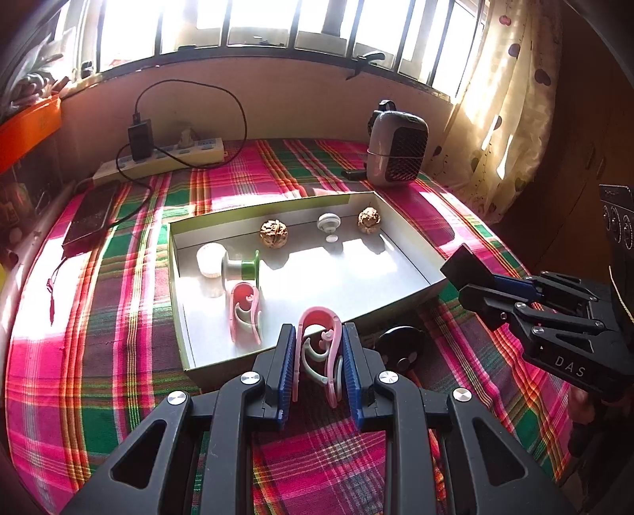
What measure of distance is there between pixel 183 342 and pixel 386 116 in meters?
0.374

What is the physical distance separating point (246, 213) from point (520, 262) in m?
0.447

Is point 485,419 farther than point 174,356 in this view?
No

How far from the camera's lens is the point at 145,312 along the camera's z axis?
0.168 m

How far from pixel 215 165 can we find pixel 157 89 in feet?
0.757

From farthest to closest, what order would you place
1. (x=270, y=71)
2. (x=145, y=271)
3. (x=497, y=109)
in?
(x=497, y=109) → (x=270, y=71) → (x=145, y=271)

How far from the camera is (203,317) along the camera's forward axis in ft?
0.576

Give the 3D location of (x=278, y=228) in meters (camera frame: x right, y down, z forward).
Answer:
(-0.037, -0.039, 0.230)

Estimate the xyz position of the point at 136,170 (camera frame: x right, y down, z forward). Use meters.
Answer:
(-0.303, -0.166, 0.302)

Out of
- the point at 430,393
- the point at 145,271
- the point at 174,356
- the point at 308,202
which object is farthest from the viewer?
the point at 308,202

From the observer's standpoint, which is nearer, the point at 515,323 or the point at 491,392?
the point at 515,323

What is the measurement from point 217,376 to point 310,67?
22.03 inches

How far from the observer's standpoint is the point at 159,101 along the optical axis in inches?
12.54

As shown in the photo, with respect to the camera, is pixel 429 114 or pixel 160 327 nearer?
pixel 160 327

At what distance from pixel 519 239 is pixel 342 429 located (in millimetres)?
959

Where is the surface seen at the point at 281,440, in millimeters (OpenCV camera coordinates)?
(-23, 110, 127)

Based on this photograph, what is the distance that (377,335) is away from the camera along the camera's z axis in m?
0.186

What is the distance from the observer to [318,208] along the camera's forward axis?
271 mm

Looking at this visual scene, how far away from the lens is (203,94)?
0.354 m

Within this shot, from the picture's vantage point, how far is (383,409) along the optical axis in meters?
0.066

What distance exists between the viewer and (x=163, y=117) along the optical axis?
0.346m

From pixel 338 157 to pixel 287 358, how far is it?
460mm

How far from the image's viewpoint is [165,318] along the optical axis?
17.0cm
